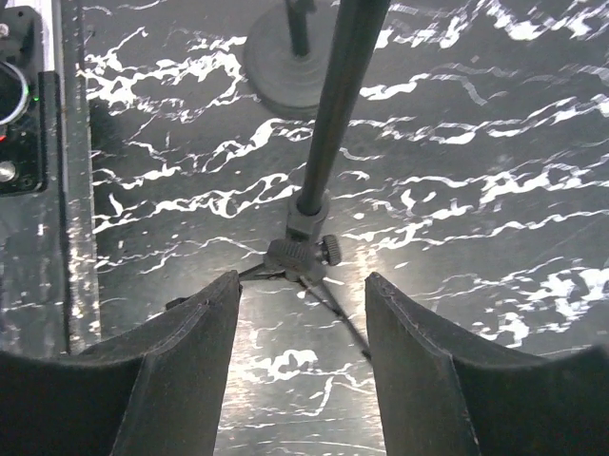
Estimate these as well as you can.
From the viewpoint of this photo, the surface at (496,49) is 36.0 centimetres away.
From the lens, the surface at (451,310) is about 33.7 centimetres away.
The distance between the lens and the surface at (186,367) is 8.4 centimetres.
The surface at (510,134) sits 35.0 centimetres from the camera.
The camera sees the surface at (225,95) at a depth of 36.9 centimetres.
